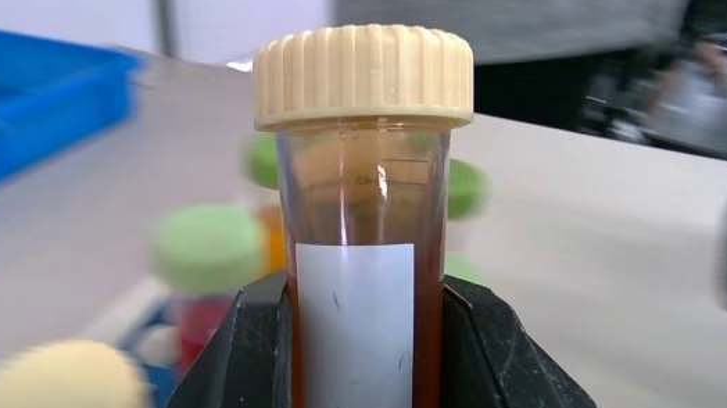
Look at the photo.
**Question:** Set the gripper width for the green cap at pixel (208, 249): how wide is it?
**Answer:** I'd estimate 3.6 cm.

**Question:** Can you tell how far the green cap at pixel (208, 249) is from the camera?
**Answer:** It's about 16.3 cm away.

